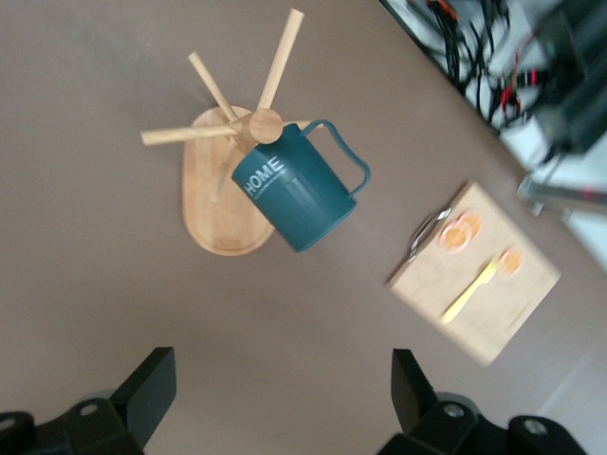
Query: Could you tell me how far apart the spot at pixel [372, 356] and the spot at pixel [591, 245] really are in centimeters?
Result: 55.6 cm
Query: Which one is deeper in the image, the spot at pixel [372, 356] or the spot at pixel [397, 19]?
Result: The spot at pixel [372, 356]
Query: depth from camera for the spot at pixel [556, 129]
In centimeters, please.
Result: 66.2 cm
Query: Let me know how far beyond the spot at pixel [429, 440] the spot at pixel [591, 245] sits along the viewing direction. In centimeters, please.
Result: 71.8 cm
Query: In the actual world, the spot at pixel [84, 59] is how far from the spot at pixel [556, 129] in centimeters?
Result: 76.1 cm
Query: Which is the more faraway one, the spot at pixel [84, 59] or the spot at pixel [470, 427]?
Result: The spot at pixel [84, 59]
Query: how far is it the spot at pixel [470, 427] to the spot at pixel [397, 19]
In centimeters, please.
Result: 60.8 cm
